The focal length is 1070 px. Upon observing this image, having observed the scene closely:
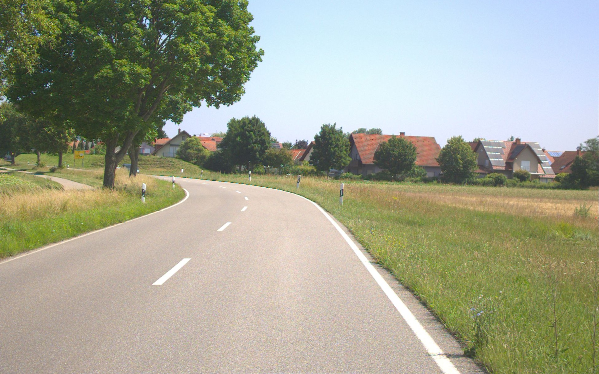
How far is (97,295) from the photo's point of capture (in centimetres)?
1266

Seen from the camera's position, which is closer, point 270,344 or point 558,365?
point 558,365

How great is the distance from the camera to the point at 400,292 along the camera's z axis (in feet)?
42.9

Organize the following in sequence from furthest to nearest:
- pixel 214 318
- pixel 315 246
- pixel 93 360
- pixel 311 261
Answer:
pixel 315 246, pixel 311 261, pixel 214 318, pixel 93 360

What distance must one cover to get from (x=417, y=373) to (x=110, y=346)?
2.72 metres

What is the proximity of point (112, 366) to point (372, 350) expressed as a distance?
218 cm

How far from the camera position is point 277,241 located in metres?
21.9

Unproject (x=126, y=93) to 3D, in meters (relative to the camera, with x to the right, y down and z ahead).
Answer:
(-7.18, -3.75, 44.82)

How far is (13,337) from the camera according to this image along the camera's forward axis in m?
9.62

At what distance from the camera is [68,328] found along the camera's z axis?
400 inches

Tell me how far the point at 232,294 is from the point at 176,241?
8.93 meters

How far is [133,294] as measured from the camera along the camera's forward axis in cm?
1283

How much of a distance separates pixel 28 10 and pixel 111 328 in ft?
61.9

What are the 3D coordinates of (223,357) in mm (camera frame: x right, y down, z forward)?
(-585, 1382, 8508)

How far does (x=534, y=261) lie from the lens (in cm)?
1670

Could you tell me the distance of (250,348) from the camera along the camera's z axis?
8.88 metres

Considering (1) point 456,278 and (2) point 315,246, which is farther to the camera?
(2) point 315,246

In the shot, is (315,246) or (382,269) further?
(315,246)

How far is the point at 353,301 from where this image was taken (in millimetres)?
12211

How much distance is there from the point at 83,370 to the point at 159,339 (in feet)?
5.05

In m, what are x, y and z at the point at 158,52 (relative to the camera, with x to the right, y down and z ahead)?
(-5.91, -5.51, 45.45)

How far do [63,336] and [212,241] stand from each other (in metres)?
12.0

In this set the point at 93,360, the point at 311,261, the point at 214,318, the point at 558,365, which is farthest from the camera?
the point at 311,261
